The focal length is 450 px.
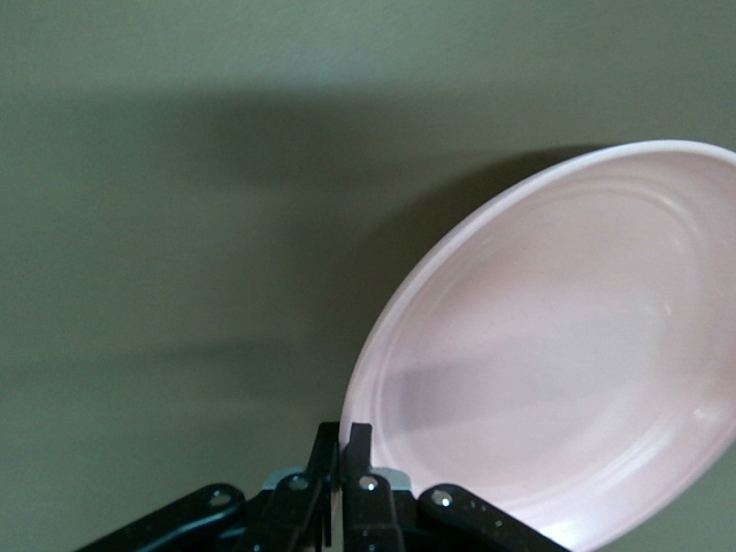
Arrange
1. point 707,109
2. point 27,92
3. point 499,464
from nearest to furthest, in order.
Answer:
1. point 27,92
2. point 707,109
3. point 499,464

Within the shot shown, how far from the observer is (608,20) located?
144 mm

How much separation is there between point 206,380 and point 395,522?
123mm

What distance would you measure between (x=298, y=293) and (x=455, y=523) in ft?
0.34

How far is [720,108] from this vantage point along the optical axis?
0.16m

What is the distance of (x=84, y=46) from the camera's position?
0.440 feet

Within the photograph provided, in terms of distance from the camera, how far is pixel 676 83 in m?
0.15

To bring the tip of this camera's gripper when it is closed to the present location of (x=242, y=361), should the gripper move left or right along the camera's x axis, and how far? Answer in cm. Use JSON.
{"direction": "left", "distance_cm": 4.4}

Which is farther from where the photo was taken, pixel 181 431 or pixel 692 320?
pixel 181 431

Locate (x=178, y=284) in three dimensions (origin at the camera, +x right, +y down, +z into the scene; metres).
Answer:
(-0.074, 0.001, 0.170)

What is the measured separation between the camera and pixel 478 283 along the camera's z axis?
158mm

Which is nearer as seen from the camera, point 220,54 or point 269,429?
point 220,54

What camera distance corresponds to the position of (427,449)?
18.2 cm

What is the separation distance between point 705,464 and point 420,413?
128 millimetres

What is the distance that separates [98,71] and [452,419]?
175mm

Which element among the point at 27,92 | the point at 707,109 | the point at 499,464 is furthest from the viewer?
the point at 499,464

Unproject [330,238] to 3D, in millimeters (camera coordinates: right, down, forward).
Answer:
(-15, -16, 168)

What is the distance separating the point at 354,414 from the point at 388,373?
0.064ft

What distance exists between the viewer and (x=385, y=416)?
0.17m

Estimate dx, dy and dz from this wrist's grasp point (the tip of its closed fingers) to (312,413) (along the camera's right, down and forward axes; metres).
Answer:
(-0.017, -0.002, 0.040)

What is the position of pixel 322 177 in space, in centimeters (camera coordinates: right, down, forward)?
(-1.7, -3.7, 15.8)

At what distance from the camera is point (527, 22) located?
0.466 ft

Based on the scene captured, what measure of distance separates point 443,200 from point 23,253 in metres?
0.15

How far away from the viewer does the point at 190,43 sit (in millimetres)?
136

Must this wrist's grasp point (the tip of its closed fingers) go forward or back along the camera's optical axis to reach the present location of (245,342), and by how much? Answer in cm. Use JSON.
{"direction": "forward", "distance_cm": 2.0}

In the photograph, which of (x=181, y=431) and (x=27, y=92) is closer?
(x=27, y=92)

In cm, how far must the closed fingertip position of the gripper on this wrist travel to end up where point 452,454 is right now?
5.0
